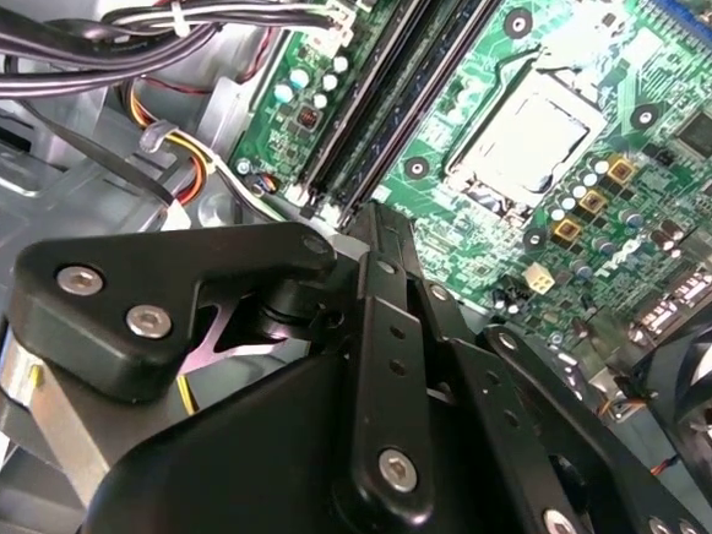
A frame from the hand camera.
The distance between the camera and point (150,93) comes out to 0.236 m.
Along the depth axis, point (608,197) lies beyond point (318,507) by 0.185 m.
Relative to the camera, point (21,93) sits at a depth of 0.148 m.
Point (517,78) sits 0.214 m from the camera.
